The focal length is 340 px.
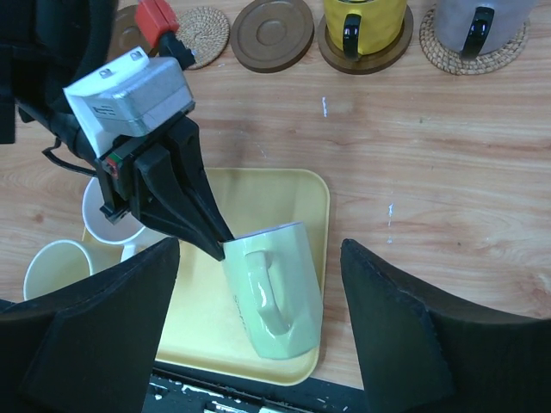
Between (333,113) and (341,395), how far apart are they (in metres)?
0.304

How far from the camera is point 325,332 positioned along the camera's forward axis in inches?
13.26

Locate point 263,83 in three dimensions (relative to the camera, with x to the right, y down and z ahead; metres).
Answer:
(-0.013, -0.152, 0.421)

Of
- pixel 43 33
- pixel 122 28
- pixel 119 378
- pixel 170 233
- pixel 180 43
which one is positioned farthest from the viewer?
pixel 122 28

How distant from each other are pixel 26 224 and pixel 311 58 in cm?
45.2

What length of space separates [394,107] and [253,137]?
0.165 metres

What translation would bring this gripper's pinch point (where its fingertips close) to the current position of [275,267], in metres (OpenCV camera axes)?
(0.009, 0.031, 0.123)

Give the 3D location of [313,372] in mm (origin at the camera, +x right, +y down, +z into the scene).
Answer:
(41, 168, 332)

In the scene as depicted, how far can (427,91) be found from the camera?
0.366 meters

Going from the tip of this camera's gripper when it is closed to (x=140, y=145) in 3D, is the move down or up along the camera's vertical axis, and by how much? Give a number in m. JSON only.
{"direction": "up", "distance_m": 0.056}

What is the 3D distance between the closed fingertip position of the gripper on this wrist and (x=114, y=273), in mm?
64

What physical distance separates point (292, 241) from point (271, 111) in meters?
0.194

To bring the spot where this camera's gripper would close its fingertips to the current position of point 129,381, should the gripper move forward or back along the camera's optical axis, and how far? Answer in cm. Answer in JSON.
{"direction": "back", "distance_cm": 5.0}

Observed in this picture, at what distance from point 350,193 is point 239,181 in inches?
5.07

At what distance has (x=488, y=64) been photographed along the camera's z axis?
35.1cm

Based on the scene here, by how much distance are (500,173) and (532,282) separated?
106 millimetres

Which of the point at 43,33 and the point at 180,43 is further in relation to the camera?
the point at 43,33

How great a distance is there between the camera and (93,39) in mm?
213

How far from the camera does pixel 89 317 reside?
0.077 m

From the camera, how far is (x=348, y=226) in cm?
35.5

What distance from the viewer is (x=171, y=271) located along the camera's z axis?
0.453ft

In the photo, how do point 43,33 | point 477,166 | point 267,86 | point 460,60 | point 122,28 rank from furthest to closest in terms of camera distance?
point 122,28, point 267,86, point 460,60, point 477,166, point 43,33

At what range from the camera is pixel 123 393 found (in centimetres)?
9.5

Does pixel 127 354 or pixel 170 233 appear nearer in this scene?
pixel 127 354

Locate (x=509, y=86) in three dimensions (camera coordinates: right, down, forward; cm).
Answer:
(24.7, -12.3, 34.5)

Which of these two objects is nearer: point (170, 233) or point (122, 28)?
point (170, 233)

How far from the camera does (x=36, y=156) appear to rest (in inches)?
19.38
